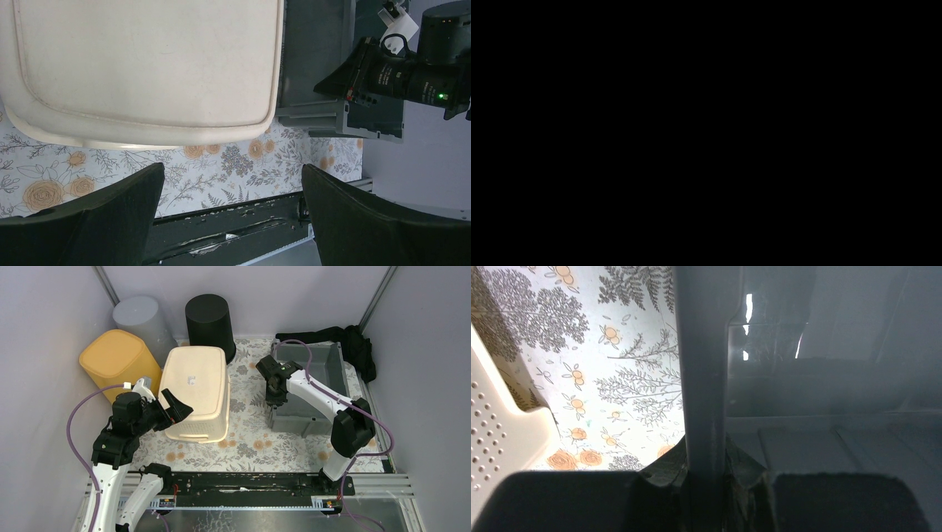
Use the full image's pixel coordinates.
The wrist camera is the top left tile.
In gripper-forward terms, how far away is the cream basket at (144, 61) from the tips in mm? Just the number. 79
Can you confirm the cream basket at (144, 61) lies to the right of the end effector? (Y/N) N.
